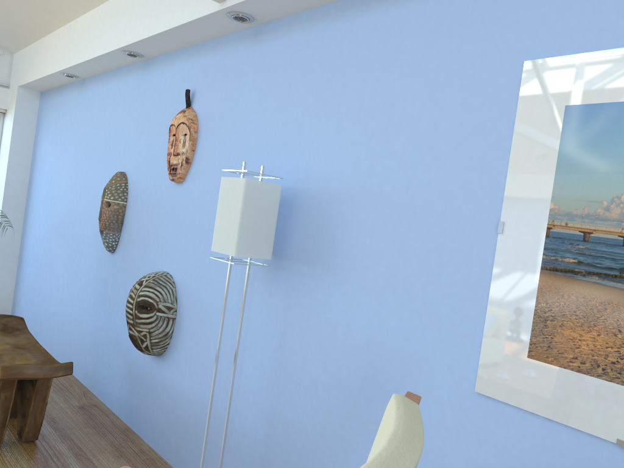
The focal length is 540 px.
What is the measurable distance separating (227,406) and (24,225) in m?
3.93

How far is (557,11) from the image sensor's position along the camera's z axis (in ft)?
4.79

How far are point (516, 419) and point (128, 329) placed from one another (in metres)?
2.10

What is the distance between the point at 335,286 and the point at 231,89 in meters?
1.22

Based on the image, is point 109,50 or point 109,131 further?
point 109,131

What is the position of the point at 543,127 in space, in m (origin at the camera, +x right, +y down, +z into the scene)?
(0.62, -0.29, 1.45)

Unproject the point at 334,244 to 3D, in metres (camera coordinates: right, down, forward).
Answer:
(0.08, 0.04, 2.01)

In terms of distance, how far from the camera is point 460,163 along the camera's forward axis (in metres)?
1.64

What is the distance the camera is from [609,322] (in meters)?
1.28

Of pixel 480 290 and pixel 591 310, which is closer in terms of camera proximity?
pixel 591 310

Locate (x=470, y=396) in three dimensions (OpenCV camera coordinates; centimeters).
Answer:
(45, 46, 154)

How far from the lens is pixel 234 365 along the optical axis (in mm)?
2206

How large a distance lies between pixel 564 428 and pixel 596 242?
0.47m

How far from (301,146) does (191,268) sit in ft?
3.19

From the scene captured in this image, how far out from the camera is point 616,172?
51.3 inches

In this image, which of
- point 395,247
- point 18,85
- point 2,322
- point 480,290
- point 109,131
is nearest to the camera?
point 480,290

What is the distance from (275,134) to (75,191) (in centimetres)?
249

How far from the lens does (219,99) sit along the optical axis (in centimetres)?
272

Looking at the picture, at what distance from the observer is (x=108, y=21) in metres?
3.45

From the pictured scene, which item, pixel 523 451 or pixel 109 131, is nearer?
pixel 523 451

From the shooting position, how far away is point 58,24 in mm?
4176

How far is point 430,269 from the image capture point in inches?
66.4

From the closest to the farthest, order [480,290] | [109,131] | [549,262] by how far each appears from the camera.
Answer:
[549,262], [480,290], [109,131]
